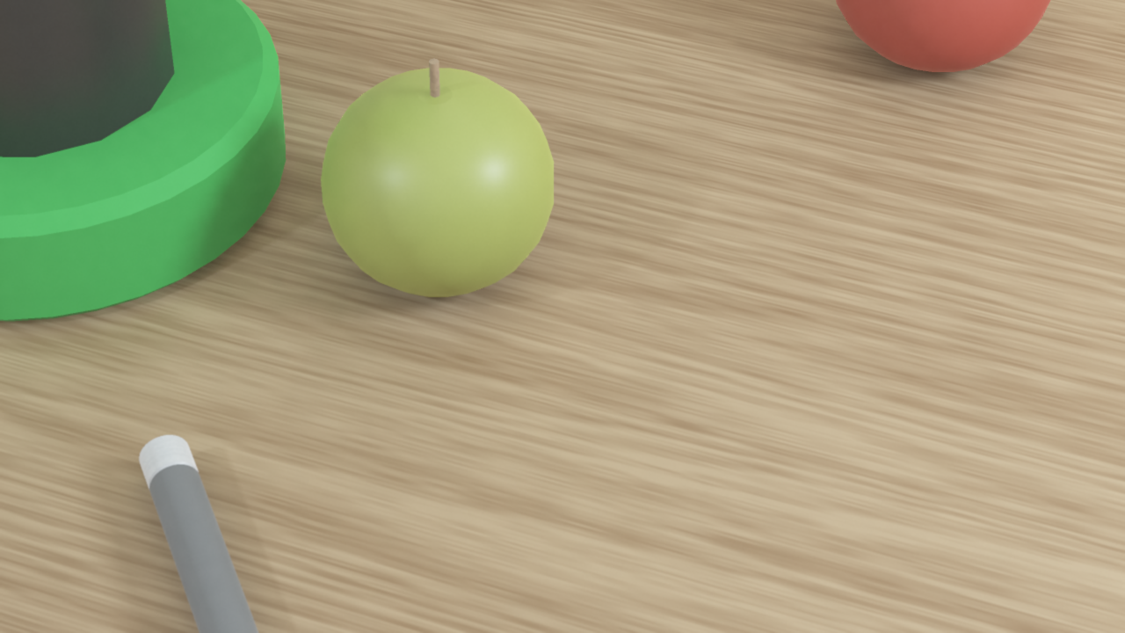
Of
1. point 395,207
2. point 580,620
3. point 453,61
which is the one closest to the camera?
point 580,620

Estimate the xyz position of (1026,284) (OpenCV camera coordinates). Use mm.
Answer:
(124, -9, 620)

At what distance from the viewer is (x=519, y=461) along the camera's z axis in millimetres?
568

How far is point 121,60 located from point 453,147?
93 mm

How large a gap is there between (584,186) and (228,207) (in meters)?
0.10

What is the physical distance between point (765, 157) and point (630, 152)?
3.9 cm

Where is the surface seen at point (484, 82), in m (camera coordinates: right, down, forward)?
(-0.020, -0.061, 0.599)

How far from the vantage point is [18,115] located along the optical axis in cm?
59.4

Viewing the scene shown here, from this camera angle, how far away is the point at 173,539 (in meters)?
0.54

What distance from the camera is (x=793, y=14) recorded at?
0.72 m

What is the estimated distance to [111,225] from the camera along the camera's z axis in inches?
23.24

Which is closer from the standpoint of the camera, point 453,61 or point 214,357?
point 214,357

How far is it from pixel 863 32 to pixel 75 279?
240mm

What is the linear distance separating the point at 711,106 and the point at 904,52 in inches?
2.29

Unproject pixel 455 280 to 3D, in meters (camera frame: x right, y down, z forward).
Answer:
(-0.027, -0.009, 0.592)

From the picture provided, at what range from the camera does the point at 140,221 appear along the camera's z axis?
0.59 metres

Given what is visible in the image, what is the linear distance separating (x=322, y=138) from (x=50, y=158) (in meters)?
0.09

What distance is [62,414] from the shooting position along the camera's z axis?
1.903ft

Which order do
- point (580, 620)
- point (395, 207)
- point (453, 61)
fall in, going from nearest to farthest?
point (580, 620), point (395, 207), point (453, 61)

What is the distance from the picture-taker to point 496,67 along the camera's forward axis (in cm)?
69.6

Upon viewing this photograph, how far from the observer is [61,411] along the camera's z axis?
1.905 feet

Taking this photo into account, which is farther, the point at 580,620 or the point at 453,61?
the point at 453,61

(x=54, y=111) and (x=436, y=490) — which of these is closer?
(x=436, y=490)
